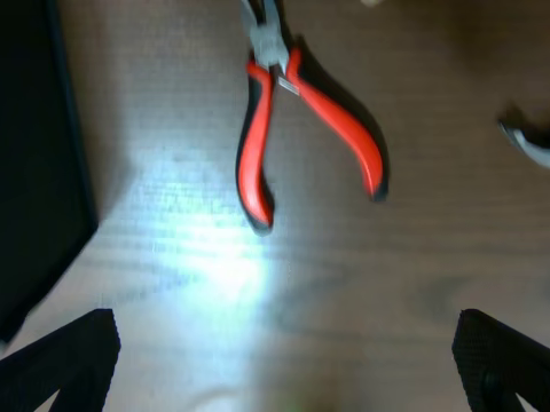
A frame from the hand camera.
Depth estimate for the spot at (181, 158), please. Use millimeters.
184 mm, roughly.
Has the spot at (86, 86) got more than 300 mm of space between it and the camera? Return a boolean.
false
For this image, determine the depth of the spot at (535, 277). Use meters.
The camera is 0.220 m from the spot at (535, 277).
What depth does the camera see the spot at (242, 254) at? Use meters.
Around 0.209 m.
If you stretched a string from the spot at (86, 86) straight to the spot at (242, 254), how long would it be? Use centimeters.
I get 11.3 cm.
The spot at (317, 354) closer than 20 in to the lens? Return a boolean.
true
